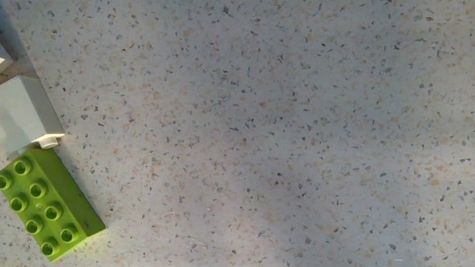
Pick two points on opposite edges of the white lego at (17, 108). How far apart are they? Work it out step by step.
Physical size ~ 3.9 cm
Edge pixels: (5, 82), (34, 143)
Size in the image = sqrt((34 - 5)**2 + (143 - 82)**2) = 68 px
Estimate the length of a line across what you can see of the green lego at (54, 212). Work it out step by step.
Physical size ~ 6.0 cm
Edge pixels: (18, 158), (76, 244)
Size in the image = sqrt((76 - 18)**2 + (244 - 158)**2) = 104 px
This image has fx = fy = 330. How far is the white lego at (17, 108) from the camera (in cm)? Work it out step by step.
Distance from the camera = focal length * physical size / size in the image = 330 * 3.9 / 68 = 18.9 cm
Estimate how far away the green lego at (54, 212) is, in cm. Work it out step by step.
Distance from the camera = focal length * physical size / size in the image = 330 * 6.0 / 104 = 19.0 cm
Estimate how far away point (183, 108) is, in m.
0.201
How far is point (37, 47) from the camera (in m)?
0.206
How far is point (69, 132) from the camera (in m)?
0.211
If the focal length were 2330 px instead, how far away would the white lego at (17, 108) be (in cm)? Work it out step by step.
Distance from the camera = focal length * physical size / size in the image = 2330 * 3.9 / 68 = 133.6 cm
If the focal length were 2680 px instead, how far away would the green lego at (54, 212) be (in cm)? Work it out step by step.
Distance from the camera = focal length * physical size / size in the image = 2680 * 6.0 / 104 = 154.6 cm
